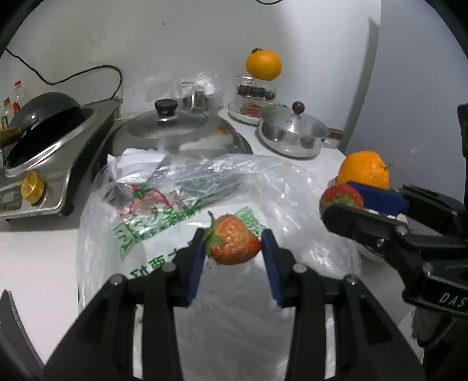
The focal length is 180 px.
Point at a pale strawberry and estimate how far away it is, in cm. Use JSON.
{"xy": [232, 245], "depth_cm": 10.0}
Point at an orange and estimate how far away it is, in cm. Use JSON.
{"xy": [364, 170], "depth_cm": 20.6}
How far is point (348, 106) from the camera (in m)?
0.671
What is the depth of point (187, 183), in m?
0.200
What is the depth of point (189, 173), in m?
0.197
